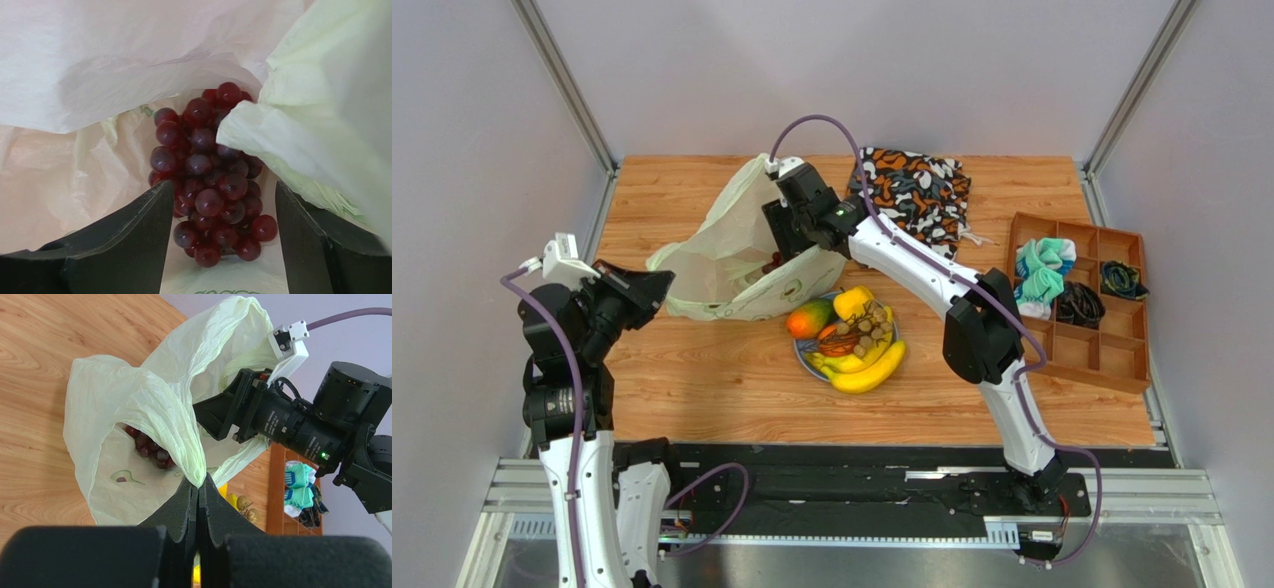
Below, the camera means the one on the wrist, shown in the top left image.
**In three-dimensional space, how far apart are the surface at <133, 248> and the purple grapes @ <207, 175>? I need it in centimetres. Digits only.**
13.6

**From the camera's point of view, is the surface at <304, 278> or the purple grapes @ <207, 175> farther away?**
purple grapes @ <207, 175>

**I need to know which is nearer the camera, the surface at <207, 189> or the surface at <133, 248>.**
surface at <133, 248>

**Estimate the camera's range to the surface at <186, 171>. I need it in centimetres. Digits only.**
22.1

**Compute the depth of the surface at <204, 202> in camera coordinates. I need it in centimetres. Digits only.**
20.6

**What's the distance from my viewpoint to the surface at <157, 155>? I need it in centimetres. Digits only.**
21.9

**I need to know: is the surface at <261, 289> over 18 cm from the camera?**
yes

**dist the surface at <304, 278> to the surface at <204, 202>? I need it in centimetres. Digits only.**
11.8

